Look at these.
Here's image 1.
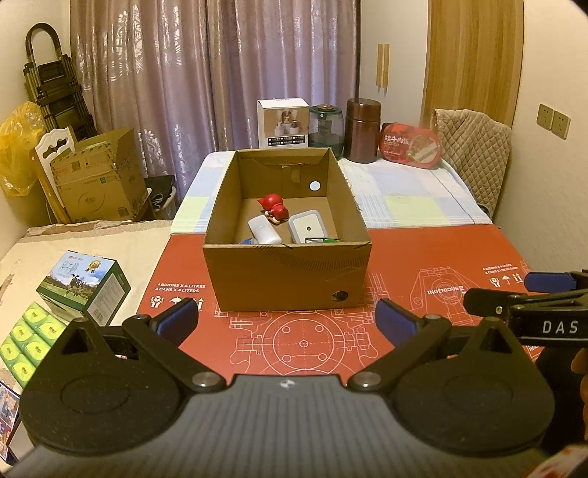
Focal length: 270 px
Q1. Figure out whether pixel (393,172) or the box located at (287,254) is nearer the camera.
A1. The box located at (287,254)

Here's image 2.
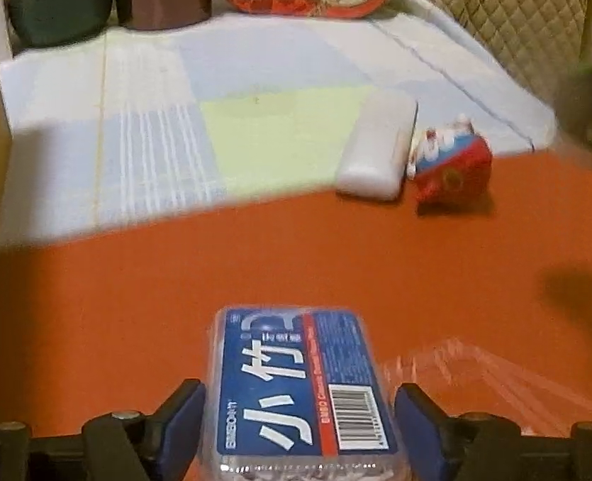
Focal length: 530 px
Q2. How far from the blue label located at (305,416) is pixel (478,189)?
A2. 0.198 m

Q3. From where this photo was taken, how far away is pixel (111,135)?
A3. 0.354 m

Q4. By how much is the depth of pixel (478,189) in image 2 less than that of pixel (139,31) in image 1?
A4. 0.854 m

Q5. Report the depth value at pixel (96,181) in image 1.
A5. 1.006 m

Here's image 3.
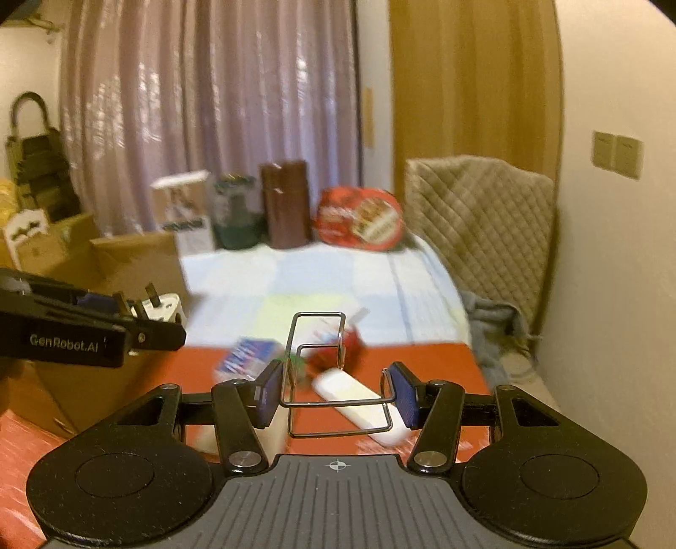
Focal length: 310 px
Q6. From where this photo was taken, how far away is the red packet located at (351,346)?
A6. 0.362 m

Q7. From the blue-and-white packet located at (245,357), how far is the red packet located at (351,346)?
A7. 0.122 m

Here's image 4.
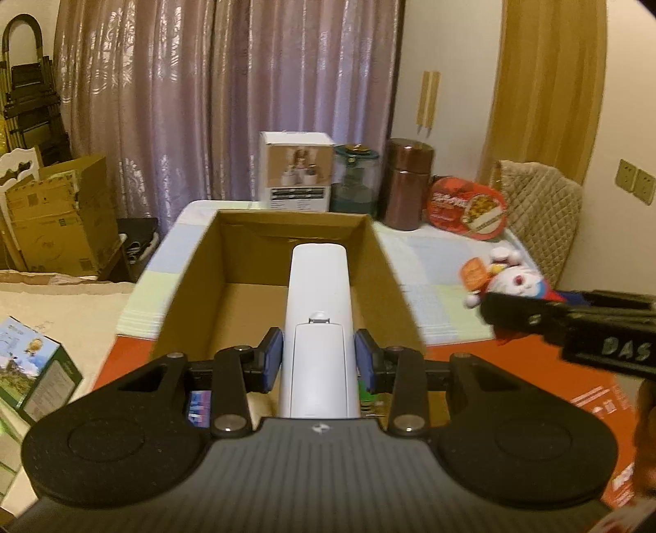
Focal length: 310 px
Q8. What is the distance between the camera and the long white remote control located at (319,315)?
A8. 0.152 m

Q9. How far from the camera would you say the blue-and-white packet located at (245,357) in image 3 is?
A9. 0.333 m

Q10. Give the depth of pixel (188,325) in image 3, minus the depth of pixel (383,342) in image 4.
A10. 0.124 m

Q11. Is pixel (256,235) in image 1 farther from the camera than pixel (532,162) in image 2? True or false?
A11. True

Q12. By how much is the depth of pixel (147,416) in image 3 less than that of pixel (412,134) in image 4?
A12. 1.084 m

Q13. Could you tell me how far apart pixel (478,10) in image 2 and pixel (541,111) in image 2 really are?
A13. 0.372 m

